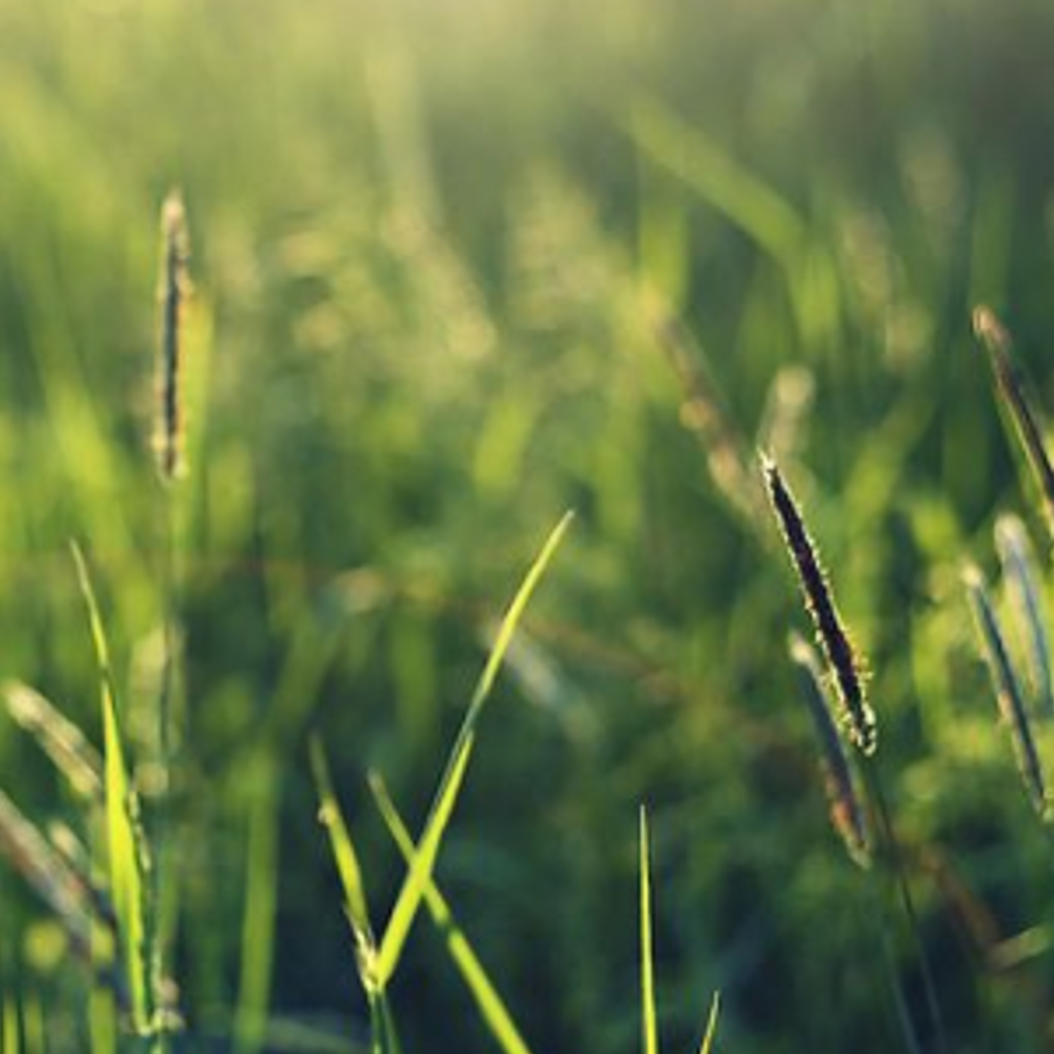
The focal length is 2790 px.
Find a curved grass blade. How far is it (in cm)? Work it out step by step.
Position in the image: (120, 821)
Edges: (75, 544), (148, 1034)
Size in pixels = √((148 − 75)² + (1034 − 544)²) = 495 px
True size ≈ 10.5 cm
Distance from the camera = focal length × true size ÷ size in pixels = 2790 × 10.5 ÷ 495 = 59.2 cm
